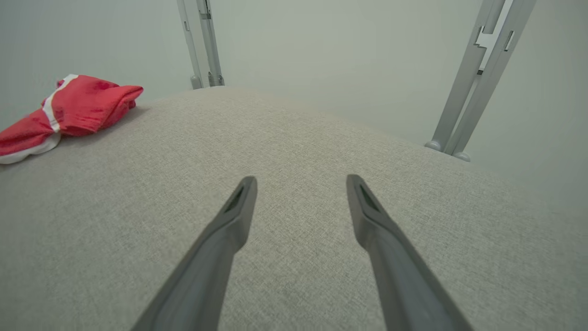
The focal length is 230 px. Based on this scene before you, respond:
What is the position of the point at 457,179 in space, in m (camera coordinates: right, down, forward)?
(0.184, 0.016, 0.252)

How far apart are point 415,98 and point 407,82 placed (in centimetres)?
4.4

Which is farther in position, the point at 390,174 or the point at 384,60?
the point at 384,60

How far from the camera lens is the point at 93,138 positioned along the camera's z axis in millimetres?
336

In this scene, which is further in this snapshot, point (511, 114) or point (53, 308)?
point (511, 114)

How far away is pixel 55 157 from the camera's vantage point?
0.302 meters

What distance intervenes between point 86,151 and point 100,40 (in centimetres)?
75.4

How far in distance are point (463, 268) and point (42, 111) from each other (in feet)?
1.757

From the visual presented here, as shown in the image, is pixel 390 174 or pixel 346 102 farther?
pixel 346 102

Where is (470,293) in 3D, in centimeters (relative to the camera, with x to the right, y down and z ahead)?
(11.8, 8.6, 14.7)

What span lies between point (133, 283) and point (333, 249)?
14.9cm

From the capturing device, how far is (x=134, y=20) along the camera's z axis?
32.74 inches

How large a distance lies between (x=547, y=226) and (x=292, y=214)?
23.3 centimetres

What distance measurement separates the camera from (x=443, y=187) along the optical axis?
23.6cm

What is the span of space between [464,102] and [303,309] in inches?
22.52

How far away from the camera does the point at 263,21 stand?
808mm

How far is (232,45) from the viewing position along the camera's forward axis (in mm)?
990

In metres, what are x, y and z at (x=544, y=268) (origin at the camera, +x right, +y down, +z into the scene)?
(0.189, 0.079, 0.160)

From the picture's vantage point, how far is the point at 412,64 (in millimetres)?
547

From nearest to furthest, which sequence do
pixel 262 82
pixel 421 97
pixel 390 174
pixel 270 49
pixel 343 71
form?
pixel 390 174, pixel 421 97, pixel 343 71, pixel 270 49, pixel 262 82

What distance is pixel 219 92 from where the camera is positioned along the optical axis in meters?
0.517

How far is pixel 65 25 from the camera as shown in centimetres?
69.5

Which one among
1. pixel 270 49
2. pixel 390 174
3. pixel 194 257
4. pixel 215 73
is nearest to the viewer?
pixel 194 257
